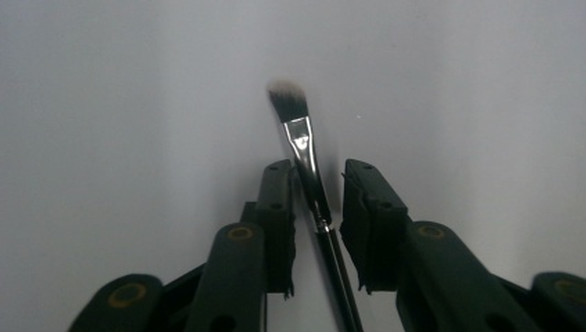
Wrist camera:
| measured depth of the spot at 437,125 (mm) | 115 |
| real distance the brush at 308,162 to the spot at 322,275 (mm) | 41 |
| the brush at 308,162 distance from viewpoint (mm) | 96 |
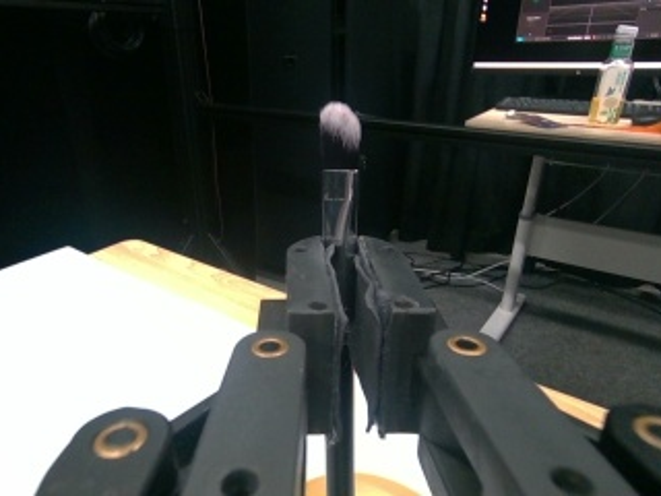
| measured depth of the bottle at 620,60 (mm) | 1078 |
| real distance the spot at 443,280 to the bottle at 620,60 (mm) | 1031 |
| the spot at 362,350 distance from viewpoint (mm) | 91 |
